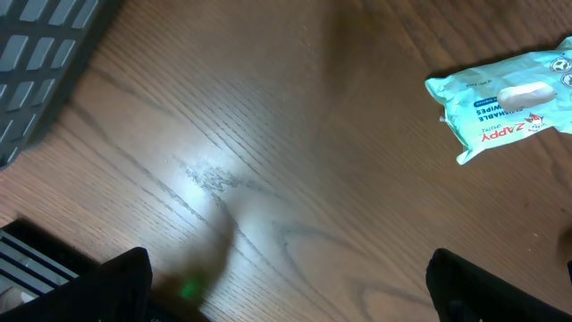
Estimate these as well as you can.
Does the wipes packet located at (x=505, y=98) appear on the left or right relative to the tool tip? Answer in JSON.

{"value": "right"}

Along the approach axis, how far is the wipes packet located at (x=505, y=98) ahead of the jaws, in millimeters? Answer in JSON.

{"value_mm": 167}

